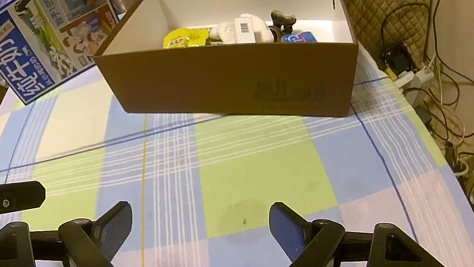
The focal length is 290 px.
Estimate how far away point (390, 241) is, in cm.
7.1
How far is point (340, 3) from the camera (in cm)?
34.8
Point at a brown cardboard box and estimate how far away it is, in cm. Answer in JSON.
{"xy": [240, 86], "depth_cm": 35.9}
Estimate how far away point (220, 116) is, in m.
0.415
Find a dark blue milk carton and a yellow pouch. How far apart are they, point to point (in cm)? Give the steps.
Dark blue milk carton: at (46, 32), depth: about 48.7 cm
Yellow pouch: at (184, 39), depth: about 46.7 cm
Gap in the image plane: about 27.9 cm
Depth gap = 48.7 - 46.7 = 2.0 cm
Total distance = sqrt(gap in the image plane^2 + depth gap^2) = sqrt(27.9^2 + 2.0^2) = 28.0 cm
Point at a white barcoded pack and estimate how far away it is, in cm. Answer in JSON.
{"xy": [244, 30], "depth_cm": 39.8}
